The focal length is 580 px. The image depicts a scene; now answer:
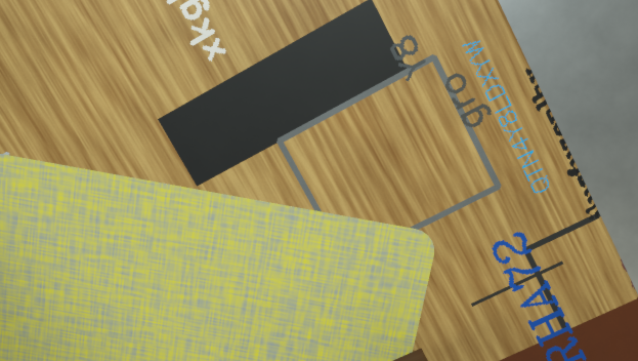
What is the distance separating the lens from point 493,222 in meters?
0.31

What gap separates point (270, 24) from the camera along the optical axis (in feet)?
0.96

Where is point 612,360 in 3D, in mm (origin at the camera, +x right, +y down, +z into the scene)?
(161, 99, 318)

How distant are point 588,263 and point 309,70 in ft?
0.59

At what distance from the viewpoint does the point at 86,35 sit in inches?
11.71

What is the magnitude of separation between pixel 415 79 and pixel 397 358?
6.04 inches

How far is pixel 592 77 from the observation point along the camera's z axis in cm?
89.6

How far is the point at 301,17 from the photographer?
0.29 m

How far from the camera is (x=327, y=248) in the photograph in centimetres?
31.3

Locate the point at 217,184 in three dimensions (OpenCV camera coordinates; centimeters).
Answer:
(-5.5, 0.2, 30.9)

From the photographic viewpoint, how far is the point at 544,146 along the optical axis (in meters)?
0.30

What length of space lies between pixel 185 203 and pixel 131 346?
92 mm

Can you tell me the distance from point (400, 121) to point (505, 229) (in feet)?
0.26

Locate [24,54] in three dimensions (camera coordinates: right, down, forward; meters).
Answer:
(-0.155, -0.066, 0.301)

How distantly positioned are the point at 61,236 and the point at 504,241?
24.2 centimetres

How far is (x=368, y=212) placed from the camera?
30.8 centimetres

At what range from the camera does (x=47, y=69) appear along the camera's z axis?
0.30m
